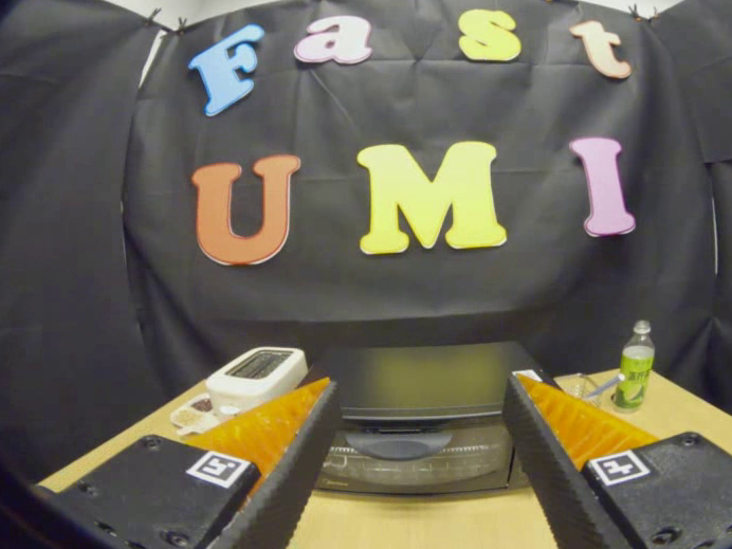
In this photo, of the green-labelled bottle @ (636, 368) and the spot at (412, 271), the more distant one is the spot at (412, 271).
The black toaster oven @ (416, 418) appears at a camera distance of 32.7 centimeters.
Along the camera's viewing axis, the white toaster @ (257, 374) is 53.9 centimeters out.
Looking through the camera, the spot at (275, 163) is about 84.2 centimeters away.
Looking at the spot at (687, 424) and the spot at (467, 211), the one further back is the spot at (467, 211).
